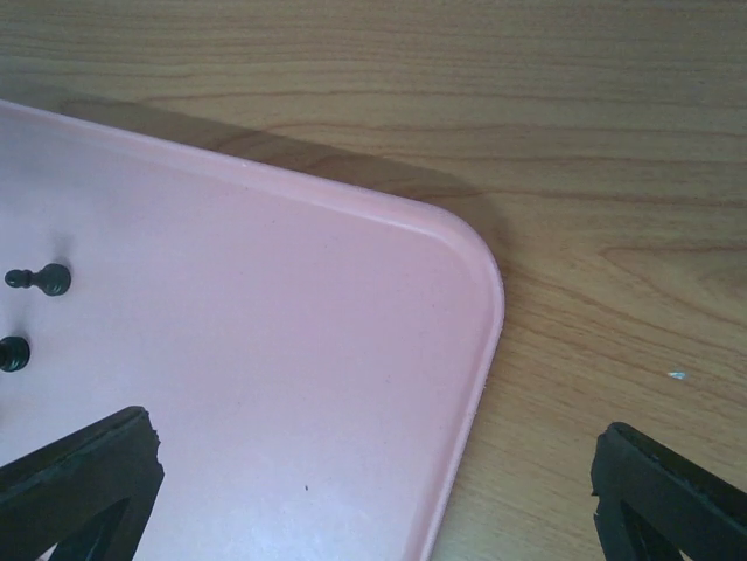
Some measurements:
> Q: how far are the fingertips from the tiny black pawn at 14,347 in m? Leave out the unit.
0.22
> Could you work out how far sideways the hand needs to shift to line up with the pink tray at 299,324 in m?
left by 0.03
> After a 0.1 m push forward along its pointing axis, is the end effector still shy of the pink tray?
No.
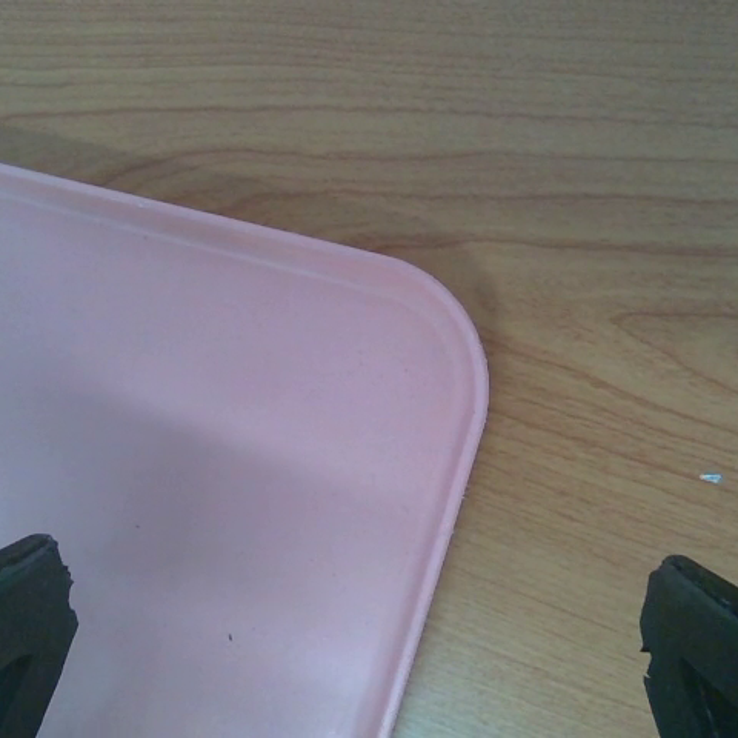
> Q: how far are the fingertips from the pink tray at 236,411 in m? Leave out the unit.
0.09
